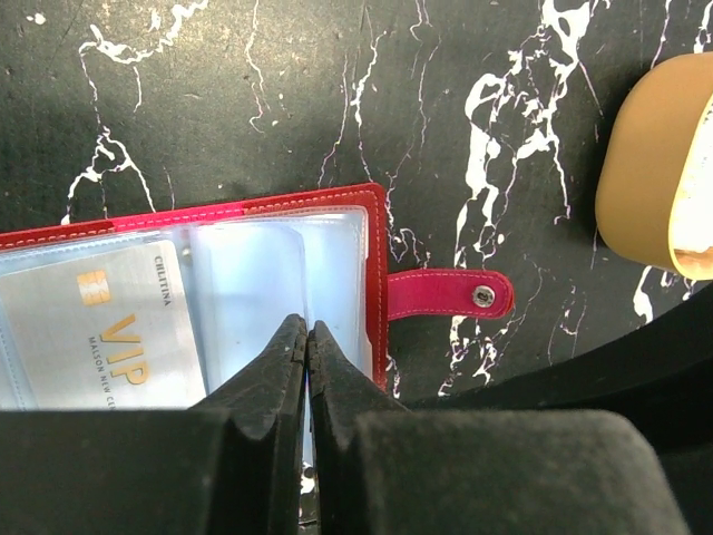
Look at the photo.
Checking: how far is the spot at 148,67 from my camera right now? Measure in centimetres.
~14.5 cm
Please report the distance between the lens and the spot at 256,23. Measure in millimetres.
~156 mm
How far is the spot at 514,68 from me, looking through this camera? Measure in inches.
~8.2 in
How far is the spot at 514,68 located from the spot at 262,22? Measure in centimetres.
~11.0 cm
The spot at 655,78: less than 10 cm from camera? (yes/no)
No
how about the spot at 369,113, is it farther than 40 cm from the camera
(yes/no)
No
